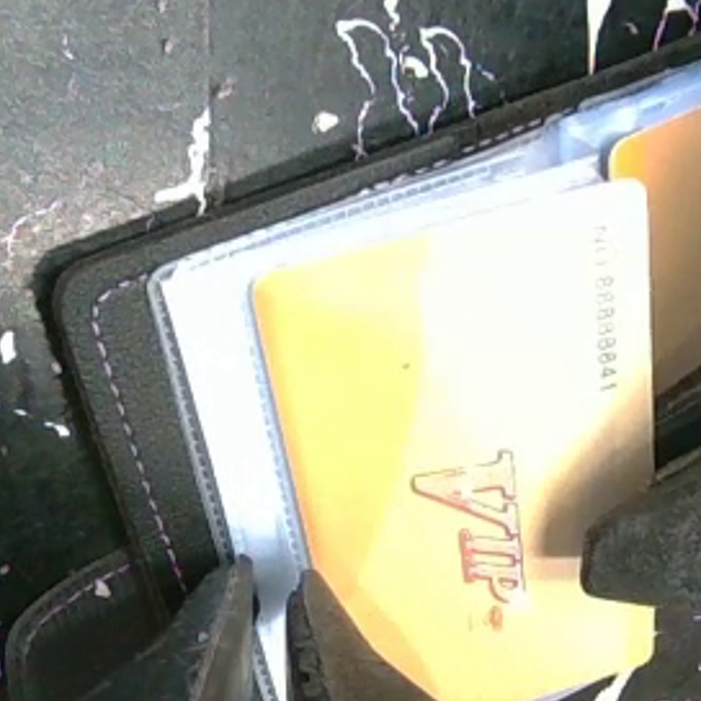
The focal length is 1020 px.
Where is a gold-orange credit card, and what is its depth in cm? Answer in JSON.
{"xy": [460, 367], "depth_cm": 14.1}
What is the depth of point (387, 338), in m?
0.138
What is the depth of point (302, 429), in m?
0.141
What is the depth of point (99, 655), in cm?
14.6
